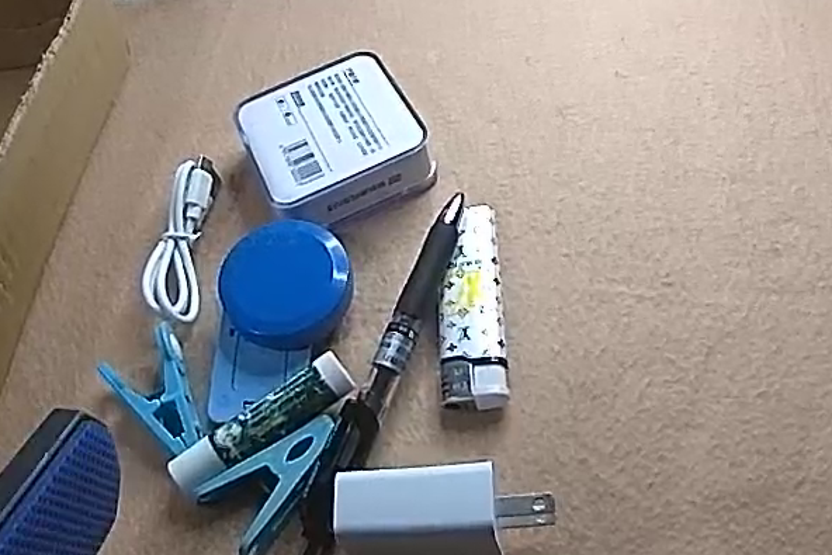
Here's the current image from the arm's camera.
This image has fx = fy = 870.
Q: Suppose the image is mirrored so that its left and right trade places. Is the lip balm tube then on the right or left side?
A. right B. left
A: A
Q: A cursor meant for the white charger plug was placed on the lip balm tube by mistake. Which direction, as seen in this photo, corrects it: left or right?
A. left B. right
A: B
